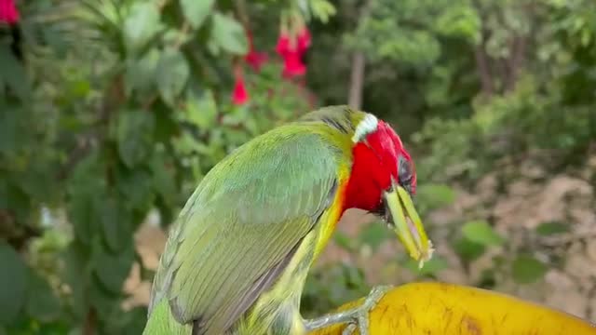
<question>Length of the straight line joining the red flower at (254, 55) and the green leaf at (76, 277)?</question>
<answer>0.34 m</answer>
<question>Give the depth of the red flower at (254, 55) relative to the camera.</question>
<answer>1.32 m</answer>
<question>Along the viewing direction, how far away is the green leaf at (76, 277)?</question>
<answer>1.10 m</answer>
